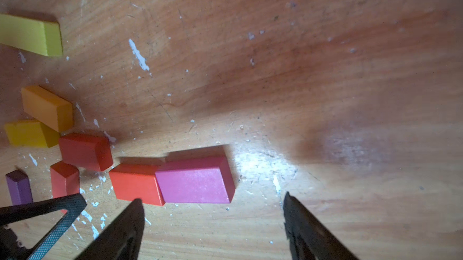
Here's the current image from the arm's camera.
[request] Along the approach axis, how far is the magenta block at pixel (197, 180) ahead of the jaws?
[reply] 3.3 cm.
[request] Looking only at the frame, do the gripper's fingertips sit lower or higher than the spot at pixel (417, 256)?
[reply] Higher.
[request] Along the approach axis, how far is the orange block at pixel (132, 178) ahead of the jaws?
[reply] 5.3 cm.
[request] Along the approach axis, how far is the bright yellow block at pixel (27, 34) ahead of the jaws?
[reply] 11.7 cm.
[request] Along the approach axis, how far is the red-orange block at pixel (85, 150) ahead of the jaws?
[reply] 7.8 cm.
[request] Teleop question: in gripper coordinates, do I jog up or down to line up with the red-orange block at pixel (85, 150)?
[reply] Down.
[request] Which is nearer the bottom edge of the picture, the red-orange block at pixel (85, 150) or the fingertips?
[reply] The fingertips.
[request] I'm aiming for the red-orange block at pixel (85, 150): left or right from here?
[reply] Left.
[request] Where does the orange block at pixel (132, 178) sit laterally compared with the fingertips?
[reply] Left: 7.5 cm.
